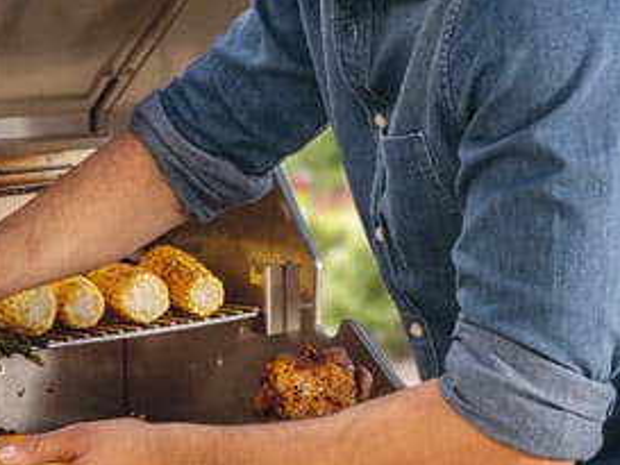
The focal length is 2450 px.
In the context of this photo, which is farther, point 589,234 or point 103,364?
point 103,364

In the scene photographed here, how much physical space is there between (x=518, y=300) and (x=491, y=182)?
0.38ft

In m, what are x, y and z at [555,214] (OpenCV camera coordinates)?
(0.23, -0.02, 2.32)

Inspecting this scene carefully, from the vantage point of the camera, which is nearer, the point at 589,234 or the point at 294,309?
the point at 589,234

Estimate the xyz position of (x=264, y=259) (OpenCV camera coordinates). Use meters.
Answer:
(-0.07, 0.04, 3.60)

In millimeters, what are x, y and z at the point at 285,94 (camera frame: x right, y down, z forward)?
(-32, -175, 3104)

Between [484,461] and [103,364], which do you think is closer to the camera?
[484,461]

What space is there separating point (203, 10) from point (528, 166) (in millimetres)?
1314

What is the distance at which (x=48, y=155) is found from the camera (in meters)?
3.56

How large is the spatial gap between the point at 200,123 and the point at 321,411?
0.48 metres

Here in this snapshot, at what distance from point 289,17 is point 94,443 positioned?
701 mm

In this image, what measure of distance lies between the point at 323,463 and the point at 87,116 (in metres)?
1.30

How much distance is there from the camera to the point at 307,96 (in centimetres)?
311

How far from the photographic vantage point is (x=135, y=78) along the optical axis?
11.9ft

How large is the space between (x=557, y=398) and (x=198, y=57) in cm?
120

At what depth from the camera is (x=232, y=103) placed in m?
3.11

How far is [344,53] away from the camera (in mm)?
2719

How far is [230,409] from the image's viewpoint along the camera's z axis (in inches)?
143

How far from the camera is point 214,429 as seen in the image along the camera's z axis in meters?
2.55

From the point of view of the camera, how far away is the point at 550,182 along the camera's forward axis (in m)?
2.31

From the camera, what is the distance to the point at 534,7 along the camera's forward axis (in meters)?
2.36
